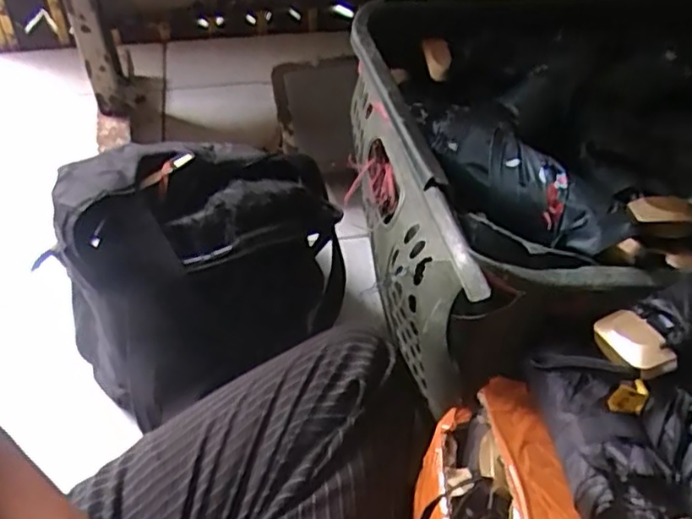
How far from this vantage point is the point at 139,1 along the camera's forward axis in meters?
0.934

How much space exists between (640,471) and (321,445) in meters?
0.241

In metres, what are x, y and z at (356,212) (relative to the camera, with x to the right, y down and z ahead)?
(0.014, -0.061, 0.862)

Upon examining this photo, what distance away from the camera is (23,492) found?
12.97 inches

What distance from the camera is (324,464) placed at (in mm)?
516

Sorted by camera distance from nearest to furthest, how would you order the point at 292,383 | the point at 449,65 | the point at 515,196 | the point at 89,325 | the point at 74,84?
the point at 515,196, the point at 292,383, the point at 449,65, the point at 89,325, the point at 74,84

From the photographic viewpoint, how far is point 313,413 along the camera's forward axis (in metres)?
0.531

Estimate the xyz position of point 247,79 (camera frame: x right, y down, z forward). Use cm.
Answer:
(-17.0, -31.0, 114.9)

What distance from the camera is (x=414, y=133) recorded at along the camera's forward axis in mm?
490

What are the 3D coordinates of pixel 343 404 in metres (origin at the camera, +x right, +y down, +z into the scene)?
(-0.002, 0.117, 0.538)

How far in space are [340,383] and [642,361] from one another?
0.249 meters

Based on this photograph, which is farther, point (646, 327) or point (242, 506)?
point (242, 506)

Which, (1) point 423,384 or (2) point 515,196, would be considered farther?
(1) point 423,384

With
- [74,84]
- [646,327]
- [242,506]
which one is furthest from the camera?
[74,84]

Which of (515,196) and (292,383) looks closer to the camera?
(515,196)

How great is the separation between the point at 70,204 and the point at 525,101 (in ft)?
1.369

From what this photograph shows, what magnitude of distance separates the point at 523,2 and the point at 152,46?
0.699m

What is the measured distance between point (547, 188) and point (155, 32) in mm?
917

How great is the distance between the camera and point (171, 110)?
1.089 m

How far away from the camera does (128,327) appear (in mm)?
615

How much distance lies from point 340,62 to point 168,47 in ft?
1.192

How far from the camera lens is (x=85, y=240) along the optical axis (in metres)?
0.584

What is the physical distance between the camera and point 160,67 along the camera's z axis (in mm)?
1114
